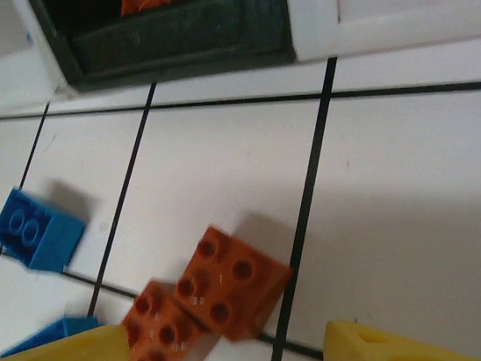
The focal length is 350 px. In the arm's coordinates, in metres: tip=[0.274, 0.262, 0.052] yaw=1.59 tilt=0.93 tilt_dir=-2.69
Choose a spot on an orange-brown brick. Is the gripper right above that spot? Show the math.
Orange-brown brick: pixel (231, 285)
Spot straight below the gripper: (279, 341)
Offset right in the picture: about -0.009 m
Offset up in the picture: about 0.018 m
Picture right, in the arm's axes = (cos(yaw), sin(yaw)) = (cos(1.59), sin(1.59)) = (-0.019, 1.000)
Picture up, in the arm's axes = (-sin(yaw), cos(yaw)) = (-1.000, -0.019)
Move = offset right * picture right + offset up * picture up = -0.009 * (-0.019, 1.000) + 0.018 * (-1.000, -0.019) = (-0.018, -0.009) m
New position = tip + move = (0.274, 0.262) + (-0.018, -0.009) = (0.256, 0.253) m
Length of the move = sqrt((-0.018)^2 + (-0.009)^2) = 0.02012 m
Lined up (within 0.02 m)? 0.02012 >= 0.02, so no
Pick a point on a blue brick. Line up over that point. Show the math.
Blue brick: pixel (42, 236)
Spot straight below the gripper: (279, 341)
Offset right in the picture: about -0.118 m
Offset up in the picture: about 0.053 m
Picture right, in the arm's axes = (cos(yaw), sin(yaw)) = (cos(1.59), sin(1.59)) = (-0.019, 1.000)
Picture up, in the arm's axes = (-sin(yaw), cos(yaw)) = (-1.000, -0.019)
Move = offset right * picture right + offset up * picture up = -0.118 * (-0.019, 1.000) + 0.053 * (-1.000, -0.019) = (-0.051, -0.119) m
New position = tip + move = (0.274, 0.262) + (-0.051, -0.119) = (0.223, 0.143) m
Length of the move = sqrt((-0.051)^2 + (-0.119)^2) = 0.129 m
Lined up before the move (within 0.02 m)? 0.129 >= 0.02, so no
